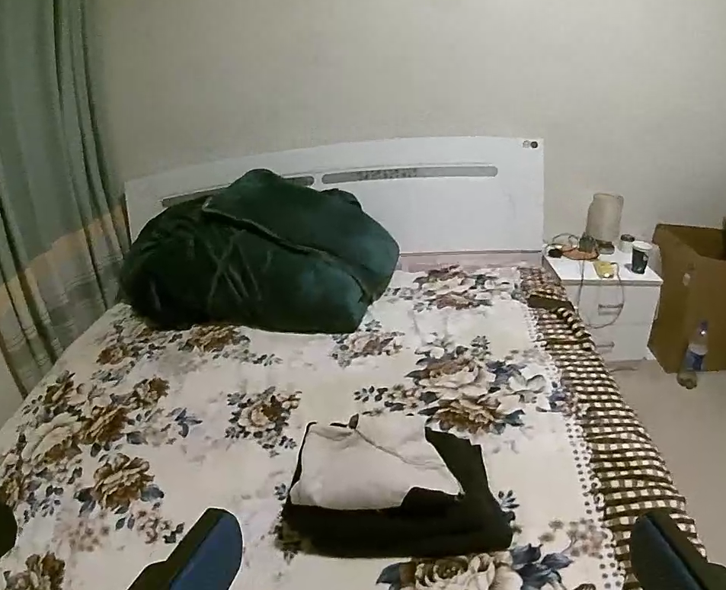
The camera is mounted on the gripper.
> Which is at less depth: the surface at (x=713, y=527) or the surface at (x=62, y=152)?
the surface at (x=713, y=527)
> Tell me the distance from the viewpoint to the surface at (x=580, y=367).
1.1 metres
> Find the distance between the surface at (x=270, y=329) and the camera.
1.4 metres
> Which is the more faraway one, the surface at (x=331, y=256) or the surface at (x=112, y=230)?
the surface at (x=112, y=230)
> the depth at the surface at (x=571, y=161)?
1.8 metres
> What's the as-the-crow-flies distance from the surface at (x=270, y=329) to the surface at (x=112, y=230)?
1.1 metres
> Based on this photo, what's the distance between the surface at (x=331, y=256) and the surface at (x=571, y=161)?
1.1 metres
